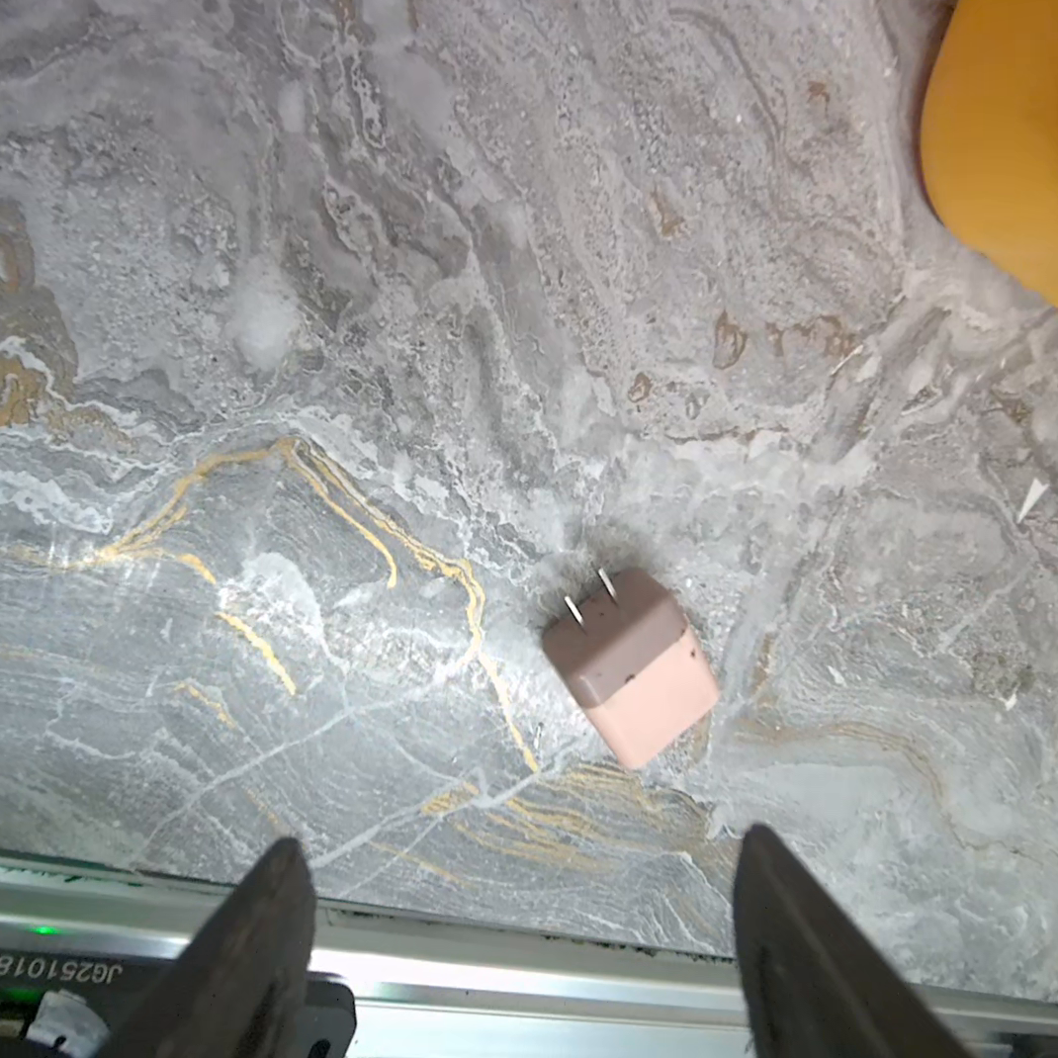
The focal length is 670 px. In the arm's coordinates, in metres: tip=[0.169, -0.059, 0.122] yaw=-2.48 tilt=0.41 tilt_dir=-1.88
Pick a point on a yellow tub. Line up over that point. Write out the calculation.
Yellow tub: pixel (1024, 86)
Where the gripper would land: (396, 577)
Error right in the image ≈ 0.160 m
Error up in the image ≈ 0.125 m
Image right, in the arm's axes = (cos(yaw), sin(yaw)) = (cos(-2.48), sin(-2.48)) = (-0.789, -0.614)
Image up, in the arm's axes = (-sin(yaw), cos(yaw)) = (0.614, -0.789)
Move = error right · image right + error up · image up = 0.160 · (-0.789, -0.614) + 0.125 · (0.614, -0.789) = (-0.049, -0.197) m
Target = tip + move = (0.169, -0.059) + (-0.049, -0.197) = (0.120, -0.256) m
Distance to move = √((-0.049)² + (-0.197)²) = 0.203 m
Lined up before the move (within 0.02 m)? 0.203 ≥ 0.02, so no
